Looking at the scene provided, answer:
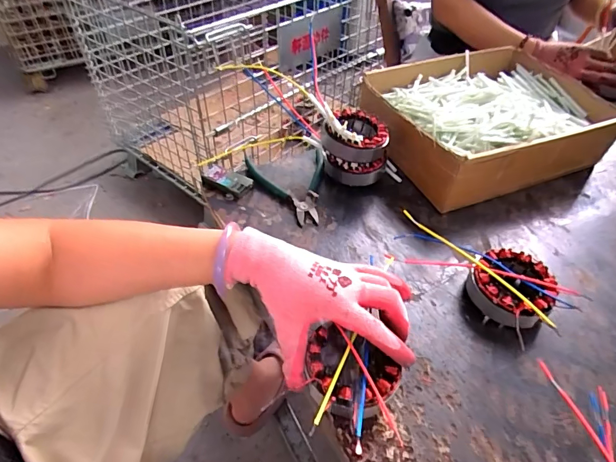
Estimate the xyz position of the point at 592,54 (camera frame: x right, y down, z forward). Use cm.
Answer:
(53.4, -33.3, 77.0)

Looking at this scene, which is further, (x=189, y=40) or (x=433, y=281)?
(x=189, y=40)

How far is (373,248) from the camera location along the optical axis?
1.652 feet

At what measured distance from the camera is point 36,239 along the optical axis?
35.5 centimetres

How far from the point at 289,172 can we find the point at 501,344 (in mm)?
357

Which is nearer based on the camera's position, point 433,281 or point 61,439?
point 61,439

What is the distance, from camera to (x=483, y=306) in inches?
16.87

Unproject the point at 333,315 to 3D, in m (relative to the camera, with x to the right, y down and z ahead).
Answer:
(0.022, 0.072, 0.352)

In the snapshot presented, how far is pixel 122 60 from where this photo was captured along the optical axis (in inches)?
46.58

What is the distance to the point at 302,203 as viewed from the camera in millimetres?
541

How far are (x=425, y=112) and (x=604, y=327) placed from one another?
33.2cm

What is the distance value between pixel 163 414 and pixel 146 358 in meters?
0.11

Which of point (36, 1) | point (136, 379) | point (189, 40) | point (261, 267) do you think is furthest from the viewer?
point (36, 1)

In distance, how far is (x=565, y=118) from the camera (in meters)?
0.61

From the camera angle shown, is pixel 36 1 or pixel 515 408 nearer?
pixel 515 408

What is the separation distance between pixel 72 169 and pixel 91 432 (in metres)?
1.43

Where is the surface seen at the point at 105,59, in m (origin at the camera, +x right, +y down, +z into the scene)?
(-0.606, -0.514, 1.226)

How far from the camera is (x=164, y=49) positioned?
1.04 metres

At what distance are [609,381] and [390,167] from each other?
35.8 centimetres

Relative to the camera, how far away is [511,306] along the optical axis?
0.41 meters

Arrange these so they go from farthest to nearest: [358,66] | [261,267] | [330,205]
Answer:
[358,66], [330,205], [261,267]

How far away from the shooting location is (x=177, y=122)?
1172 millimetres

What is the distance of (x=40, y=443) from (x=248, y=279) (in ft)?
0.76
